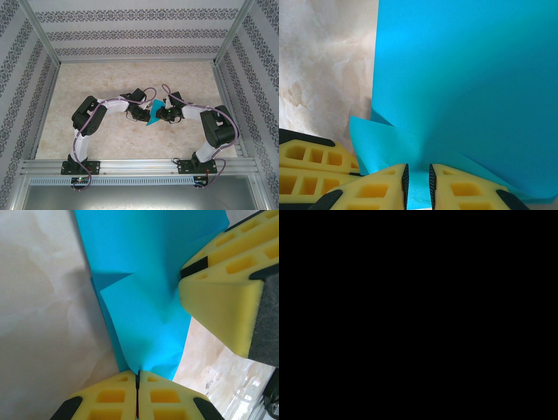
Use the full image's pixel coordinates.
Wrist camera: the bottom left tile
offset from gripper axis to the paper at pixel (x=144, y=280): Right: 0 centimeters; up: 5 centimeters.
